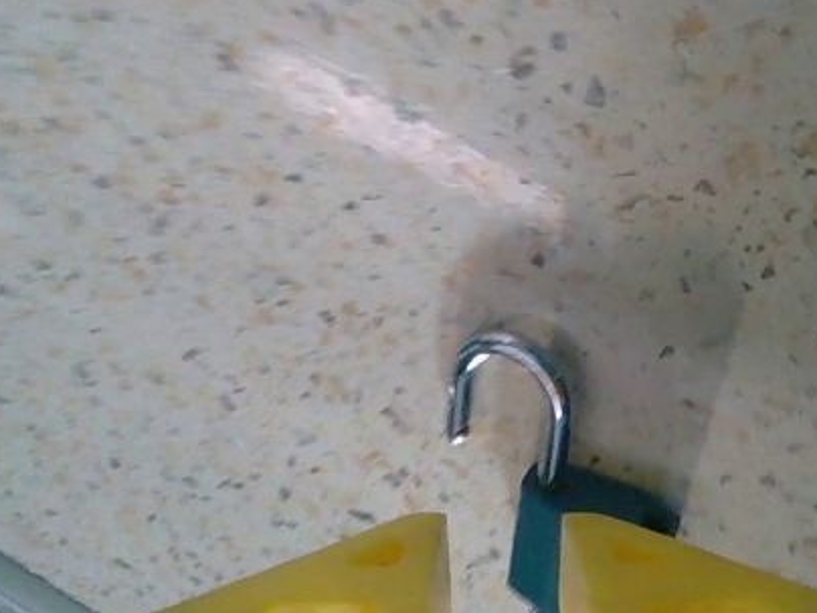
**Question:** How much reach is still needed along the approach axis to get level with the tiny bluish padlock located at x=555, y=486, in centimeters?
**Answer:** around 2.6 centimeters

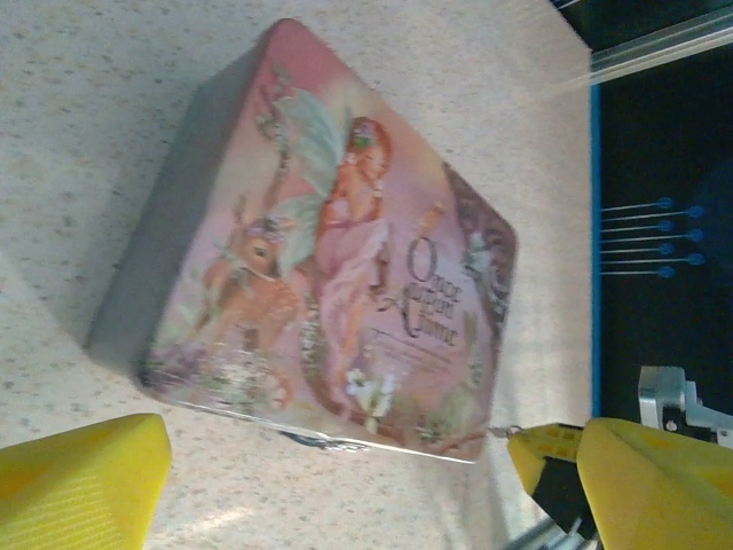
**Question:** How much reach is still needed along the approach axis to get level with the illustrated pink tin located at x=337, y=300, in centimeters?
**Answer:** around 12.3 centimeters

